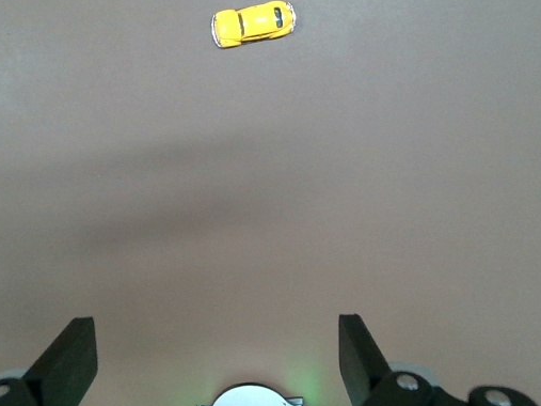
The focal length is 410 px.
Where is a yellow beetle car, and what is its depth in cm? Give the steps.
Location: (253, 21)
Edge pixels: (212, 32), (295, 16)
Span in the image = √((295 − 212)² + (32 − 16)²) = 85 px
Actual span ≈ 11.2 cm
Distance from the camera = focal length × actual span ÷ span in the image = 410 × 11.2 ÷ 85 = 54.0 cm
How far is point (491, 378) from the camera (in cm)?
68.2
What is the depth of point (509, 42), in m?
0.561
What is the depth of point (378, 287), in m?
0.652
